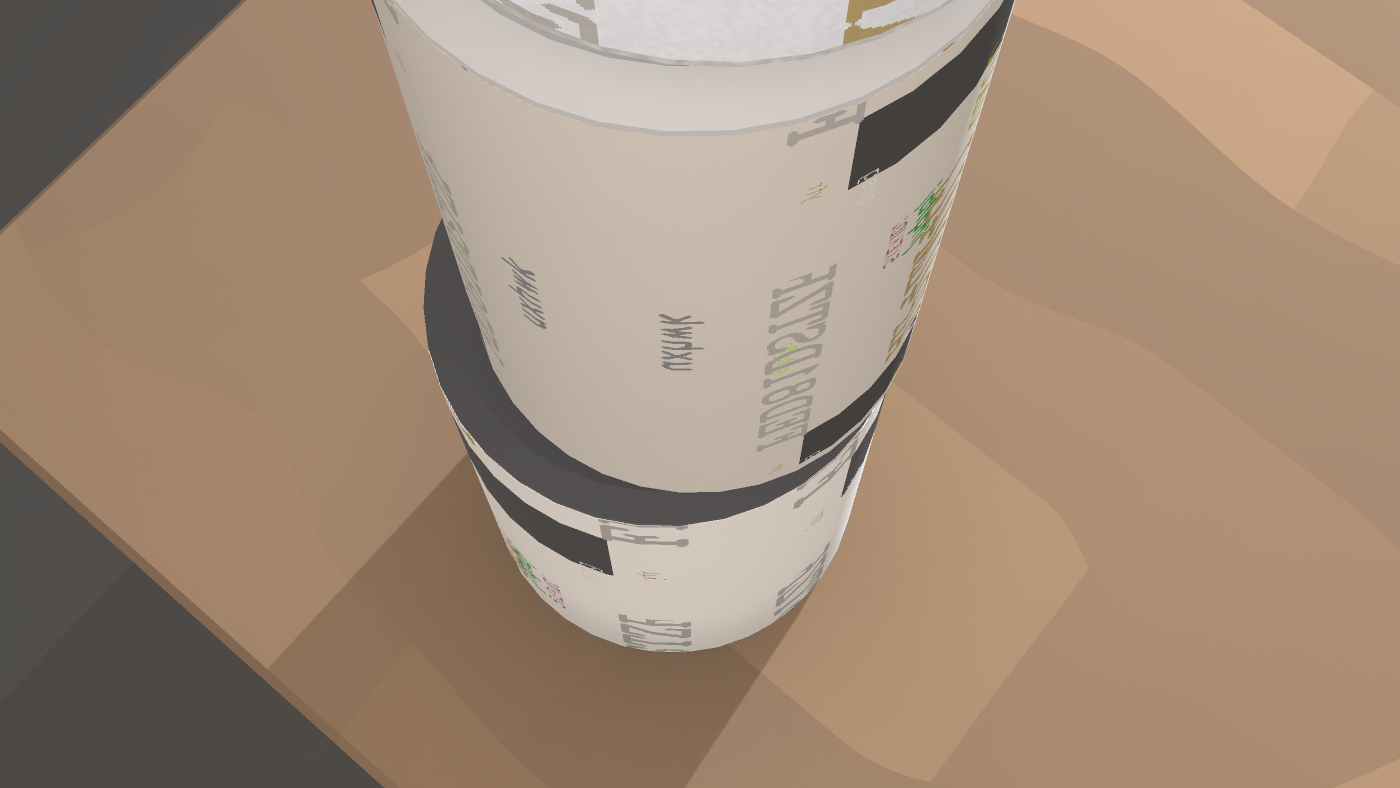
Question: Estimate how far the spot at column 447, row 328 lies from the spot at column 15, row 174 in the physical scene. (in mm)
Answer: 1218 millimetres

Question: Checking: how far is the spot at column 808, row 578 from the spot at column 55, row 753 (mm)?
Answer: 1026 millimetres

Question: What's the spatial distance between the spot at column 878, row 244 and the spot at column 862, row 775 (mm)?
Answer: 193 millimetres

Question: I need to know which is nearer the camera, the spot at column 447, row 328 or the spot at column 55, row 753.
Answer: The spot at column 447, row 328

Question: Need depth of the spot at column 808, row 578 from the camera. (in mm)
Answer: 353 millimetres

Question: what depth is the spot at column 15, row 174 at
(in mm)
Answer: 1385 millimetres

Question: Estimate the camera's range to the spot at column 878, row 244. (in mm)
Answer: 194 millimetres

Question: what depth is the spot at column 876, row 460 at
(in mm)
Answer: 384 millimetres

